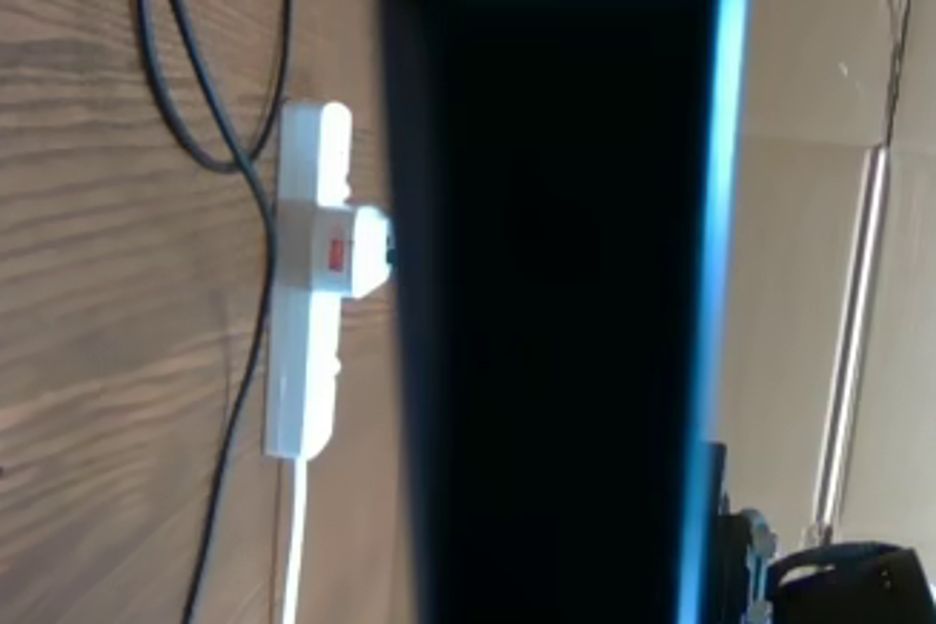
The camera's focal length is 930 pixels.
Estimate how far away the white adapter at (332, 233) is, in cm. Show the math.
Physical size: about 20.2 cm
Edges: (324, 446), (337, 105)
Apparent size = sqrt((337 - 324)^2 + (446 - 105)^2) = 341 px
Distance = focal length * physical size / apparent size = 930 * 20.2 / 341 = 55.1 cm
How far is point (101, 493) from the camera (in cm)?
35.9
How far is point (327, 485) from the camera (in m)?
0.661
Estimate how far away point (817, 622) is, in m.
0.265
